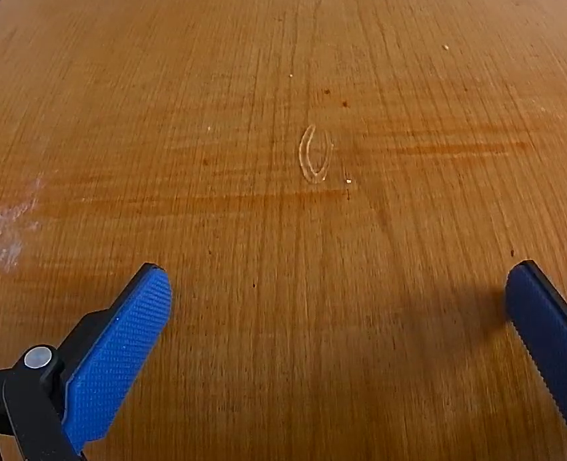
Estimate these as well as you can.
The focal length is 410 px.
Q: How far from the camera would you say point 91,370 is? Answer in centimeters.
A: In this image, the depth of point 91,370 is roughly 7.9 cm.
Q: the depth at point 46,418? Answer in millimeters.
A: Relative to the camera, point 46,418 sits at a depth of 62 mm.
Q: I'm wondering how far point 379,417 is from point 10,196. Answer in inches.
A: The Euclidean distance from point 10,196 to point 379,417 measures 6.6 in.
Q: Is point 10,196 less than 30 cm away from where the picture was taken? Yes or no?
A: Yes.
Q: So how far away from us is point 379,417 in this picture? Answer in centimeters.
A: Point 379,417 is at a depth of 10.7 cm.
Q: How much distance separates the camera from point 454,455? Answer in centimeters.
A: In camera coordinates, point 454,455 has a depth of 9.9 cm.
